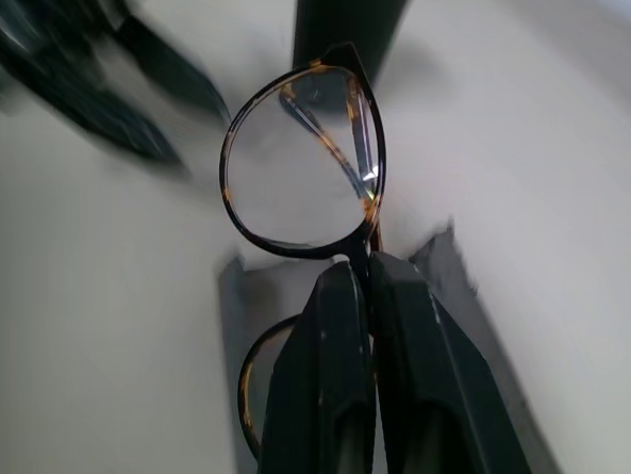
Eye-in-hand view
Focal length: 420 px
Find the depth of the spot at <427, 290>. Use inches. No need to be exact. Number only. 3
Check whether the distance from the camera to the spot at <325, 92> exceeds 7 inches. no
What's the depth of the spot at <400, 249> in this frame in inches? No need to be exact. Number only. 9
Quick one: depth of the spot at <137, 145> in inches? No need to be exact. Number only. 7
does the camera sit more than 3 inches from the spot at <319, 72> yes
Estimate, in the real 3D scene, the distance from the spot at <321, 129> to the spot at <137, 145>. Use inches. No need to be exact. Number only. 4
